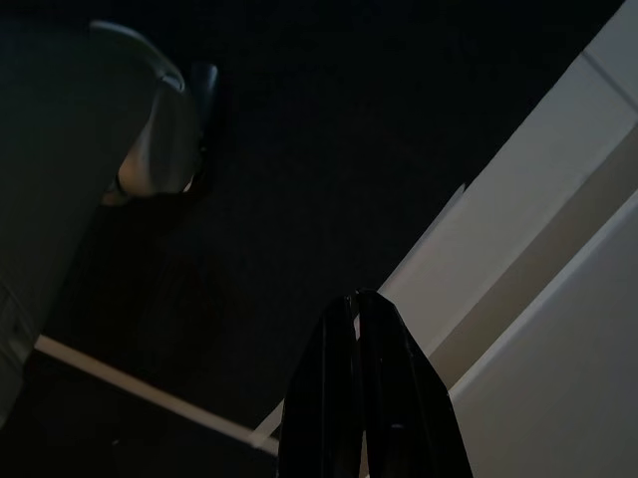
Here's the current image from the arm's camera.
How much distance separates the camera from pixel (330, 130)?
22.6 inches
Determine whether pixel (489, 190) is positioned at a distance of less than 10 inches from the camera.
No
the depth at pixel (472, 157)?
23.8 inches
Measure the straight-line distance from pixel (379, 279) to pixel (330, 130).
9.3 inches
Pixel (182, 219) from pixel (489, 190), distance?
17.9 inches
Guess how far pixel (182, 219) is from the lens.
22.8 inches
